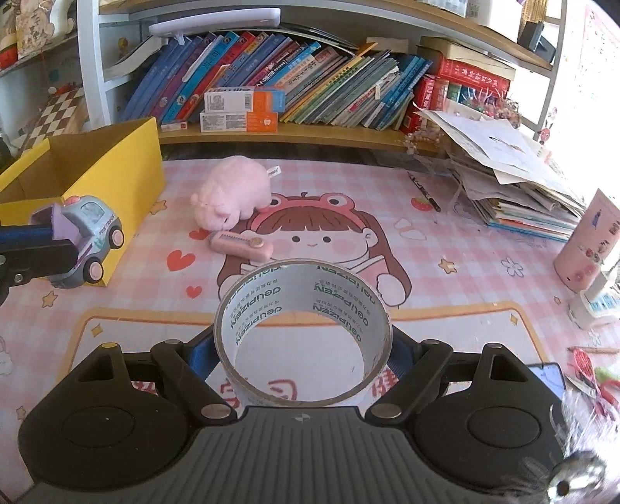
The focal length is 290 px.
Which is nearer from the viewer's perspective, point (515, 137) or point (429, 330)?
point (429, 330)

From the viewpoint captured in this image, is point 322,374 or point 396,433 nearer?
point 396,433

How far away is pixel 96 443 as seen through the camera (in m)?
0.037

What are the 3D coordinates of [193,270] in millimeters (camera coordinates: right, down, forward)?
(-114, 13, 294)

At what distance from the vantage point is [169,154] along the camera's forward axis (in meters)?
0.547

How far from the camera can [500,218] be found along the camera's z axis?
38.5 centimetres

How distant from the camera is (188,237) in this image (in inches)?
13.02

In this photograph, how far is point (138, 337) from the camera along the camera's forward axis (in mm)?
228

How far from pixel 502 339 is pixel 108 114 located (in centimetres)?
70.9

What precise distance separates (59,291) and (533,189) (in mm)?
689

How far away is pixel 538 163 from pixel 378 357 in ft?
1.730

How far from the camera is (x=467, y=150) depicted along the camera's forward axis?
300 mm

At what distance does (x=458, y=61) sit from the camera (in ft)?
1.444

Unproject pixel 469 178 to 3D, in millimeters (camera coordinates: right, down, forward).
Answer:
(270, -127, 393)

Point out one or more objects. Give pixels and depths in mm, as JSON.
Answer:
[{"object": "pink desk mat", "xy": [445, 248], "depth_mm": 353}, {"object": "yellow box", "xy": [112, 166], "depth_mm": 255}, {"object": "tape roll", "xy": [302, 333], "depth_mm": 251}]

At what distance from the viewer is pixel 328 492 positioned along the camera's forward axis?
34mm

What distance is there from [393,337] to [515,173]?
34.3 cm
